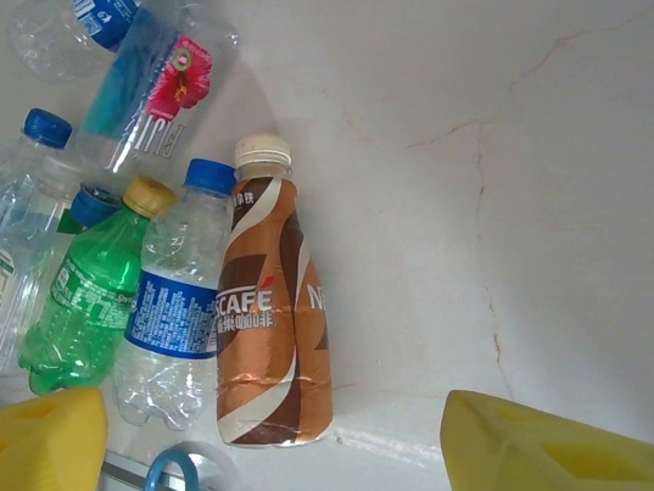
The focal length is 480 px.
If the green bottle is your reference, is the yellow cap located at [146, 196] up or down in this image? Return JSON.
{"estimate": "up"}
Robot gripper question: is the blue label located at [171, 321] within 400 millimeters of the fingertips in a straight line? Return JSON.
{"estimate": true}
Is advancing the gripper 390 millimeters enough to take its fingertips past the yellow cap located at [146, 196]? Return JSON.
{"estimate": true}
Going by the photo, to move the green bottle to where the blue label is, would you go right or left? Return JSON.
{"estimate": "right"}
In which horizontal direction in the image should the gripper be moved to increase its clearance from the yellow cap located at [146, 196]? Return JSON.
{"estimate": "right"}
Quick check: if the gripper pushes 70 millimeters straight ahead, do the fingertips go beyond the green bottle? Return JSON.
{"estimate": false}
